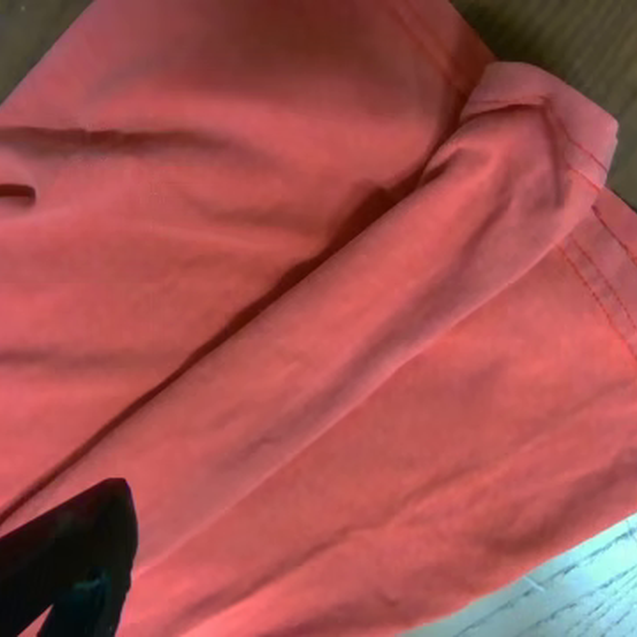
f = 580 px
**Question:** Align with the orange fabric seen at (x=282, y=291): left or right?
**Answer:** left

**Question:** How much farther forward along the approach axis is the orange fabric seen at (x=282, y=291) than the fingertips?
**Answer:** around 14.5 centimeters

